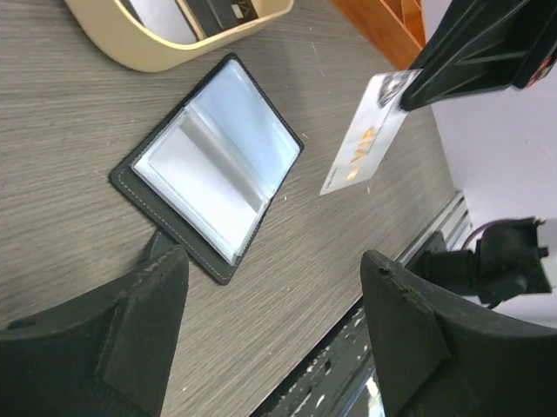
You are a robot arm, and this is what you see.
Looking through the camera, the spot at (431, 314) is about 8 cm away.
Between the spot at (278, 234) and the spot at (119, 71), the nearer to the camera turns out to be the spot at (119, 71).
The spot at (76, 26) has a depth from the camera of 21 cm.
